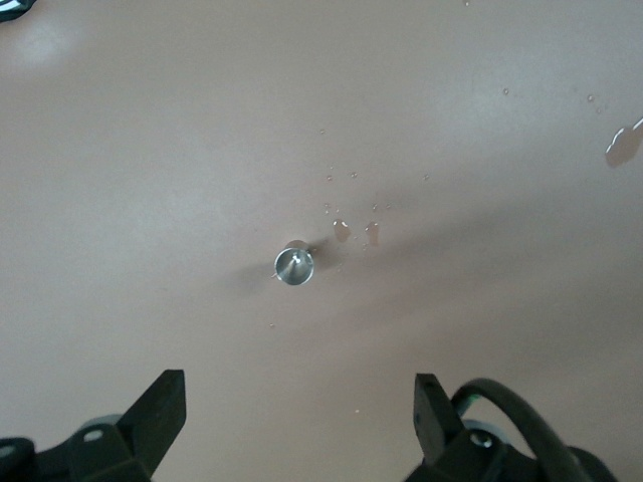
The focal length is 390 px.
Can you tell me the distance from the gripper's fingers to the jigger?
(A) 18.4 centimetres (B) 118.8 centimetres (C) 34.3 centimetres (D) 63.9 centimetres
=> C
